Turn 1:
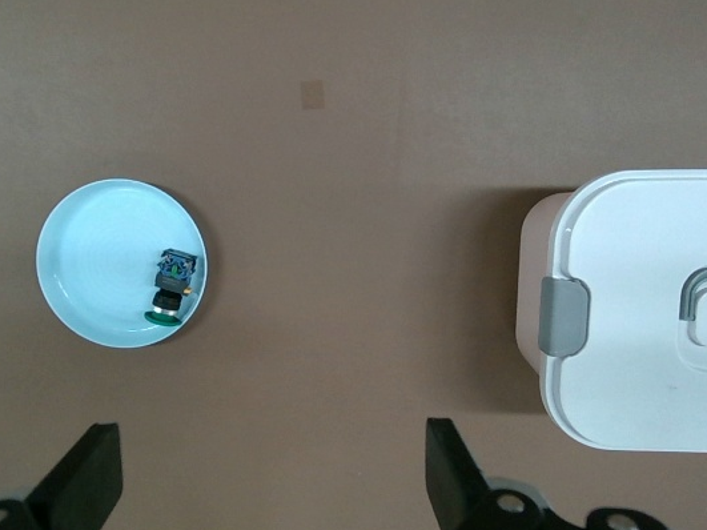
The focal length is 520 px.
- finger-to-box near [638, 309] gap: 37.9 centimeters
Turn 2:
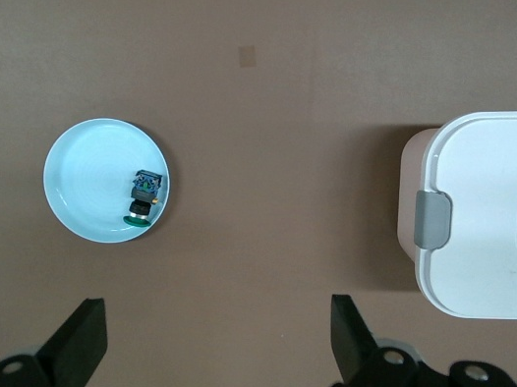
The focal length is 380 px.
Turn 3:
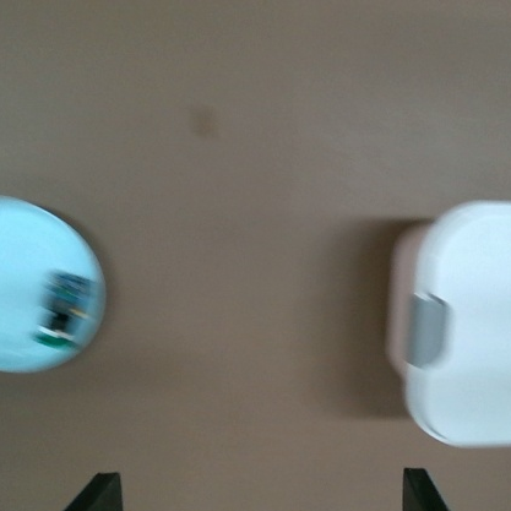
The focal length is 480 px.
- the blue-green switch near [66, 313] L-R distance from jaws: left 23.4 centimeters
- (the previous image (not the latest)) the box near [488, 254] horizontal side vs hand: right
